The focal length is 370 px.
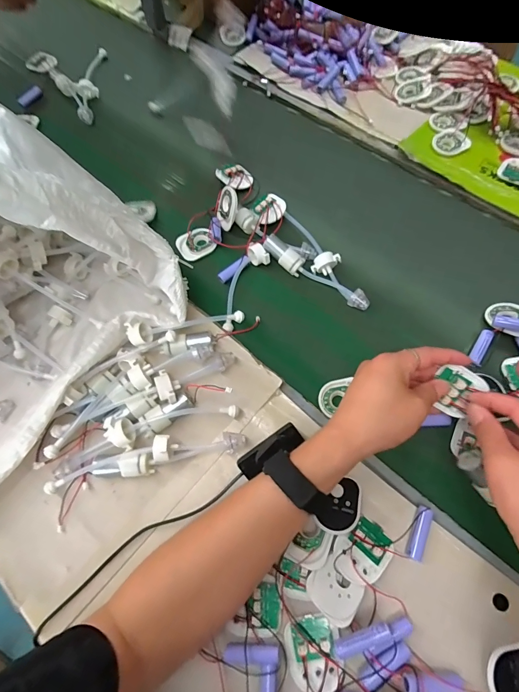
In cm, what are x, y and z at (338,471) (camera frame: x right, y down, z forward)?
(6.6, 10.3, 30.3)

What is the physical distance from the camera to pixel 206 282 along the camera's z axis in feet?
1.67

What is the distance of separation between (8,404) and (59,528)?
163 mm

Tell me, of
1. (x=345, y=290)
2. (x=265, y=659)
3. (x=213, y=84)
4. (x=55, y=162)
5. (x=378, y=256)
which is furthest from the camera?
(x=378, y=256)

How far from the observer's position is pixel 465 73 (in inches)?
25.16

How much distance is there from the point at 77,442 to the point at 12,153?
11.90 inches

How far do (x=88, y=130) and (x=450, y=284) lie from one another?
0.71 meters

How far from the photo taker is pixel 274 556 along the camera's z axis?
313 millimetres

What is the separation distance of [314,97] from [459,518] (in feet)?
2.29

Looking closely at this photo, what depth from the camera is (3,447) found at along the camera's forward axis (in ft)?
1.22

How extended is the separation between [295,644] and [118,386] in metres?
0.31

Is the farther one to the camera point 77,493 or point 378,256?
point 378,256

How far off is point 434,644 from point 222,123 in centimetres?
69.0

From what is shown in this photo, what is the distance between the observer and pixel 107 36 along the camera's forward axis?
31.54 inches

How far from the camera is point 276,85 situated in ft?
2.27

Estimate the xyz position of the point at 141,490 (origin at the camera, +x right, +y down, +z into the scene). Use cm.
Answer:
(-13.0, 15.9, 40.5)

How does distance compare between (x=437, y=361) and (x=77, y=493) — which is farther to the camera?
(x=77, y=493)

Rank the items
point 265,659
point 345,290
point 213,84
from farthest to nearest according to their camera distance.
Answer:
point 213,84 → point 345,290 → point 265,659

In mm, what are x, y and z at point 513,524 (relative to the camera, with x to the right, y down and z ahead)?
(192, 135, 277)

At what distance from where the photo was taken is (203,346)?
0.43 meters

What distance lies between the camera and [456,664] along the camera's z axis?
0.33 meters

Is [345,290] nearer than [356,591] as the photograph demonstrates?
No

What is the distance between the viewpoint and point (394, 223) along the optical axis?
25.49 inches
